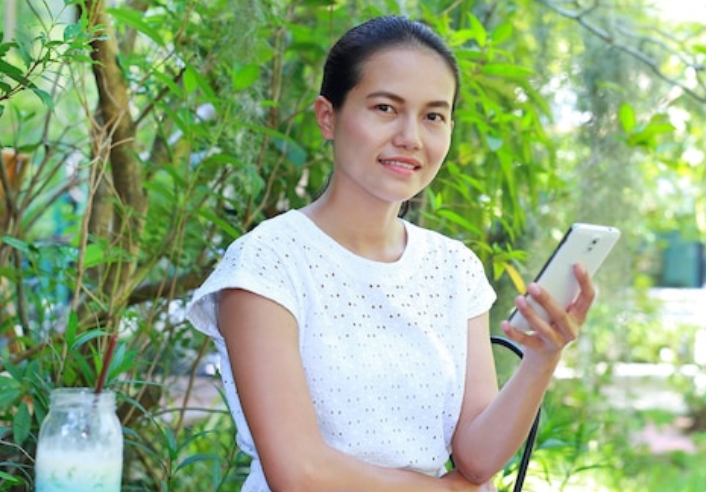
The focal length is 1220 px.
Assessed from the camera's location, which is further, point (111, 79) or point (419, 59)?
point (111, 79)

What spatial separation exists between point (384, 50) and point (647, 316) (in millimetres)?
5159

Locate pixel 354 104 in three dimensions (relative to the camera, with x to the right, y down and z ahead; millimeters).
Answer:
(2, -200, 1714)

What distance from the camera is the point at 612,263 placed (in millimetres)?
3509

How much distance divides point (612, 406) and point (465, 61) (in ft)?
14.0

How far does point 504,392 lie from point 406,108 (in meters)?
0.42

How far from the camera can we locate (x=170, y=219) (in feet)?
8.19

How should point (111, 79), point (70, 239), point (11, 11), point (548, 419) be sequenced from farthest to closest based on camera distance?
point (11, 11)
point (70, 239)
point (548, 419)
point (111, 79)

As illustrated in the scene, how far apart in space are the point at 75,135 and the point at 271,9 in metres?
1.28

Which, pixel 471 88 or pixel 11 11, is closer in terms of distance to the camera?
pixel 471 88

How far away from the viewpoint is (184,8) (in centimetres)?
237

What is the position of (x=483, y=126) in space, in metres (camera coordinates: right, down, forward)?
(0.26, -0.24, 2.44)

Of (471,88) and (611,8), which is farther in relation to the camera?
(611,8)

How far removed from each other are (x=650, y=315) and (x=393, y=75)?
5517mm

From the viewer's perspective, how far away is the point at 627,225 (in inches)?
135

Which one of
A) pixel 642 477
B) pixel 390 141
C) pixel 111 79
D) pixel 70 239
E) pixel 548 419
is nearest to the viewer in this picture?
pixel 390 141

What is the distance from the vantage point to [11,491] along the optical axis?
2.30m

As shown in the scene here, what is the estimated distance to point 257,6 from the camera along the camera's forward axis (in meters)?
2.26

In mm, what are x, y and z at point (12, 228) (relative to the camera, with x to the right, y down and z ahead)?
(-712, -37, 2568)

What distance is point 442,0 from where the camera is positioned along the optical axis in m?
2.88

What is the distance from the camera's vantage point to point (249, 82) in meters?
2.20

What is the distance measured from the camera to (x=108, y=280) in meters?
2.54

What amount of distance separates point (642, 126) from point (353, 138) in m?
1.39
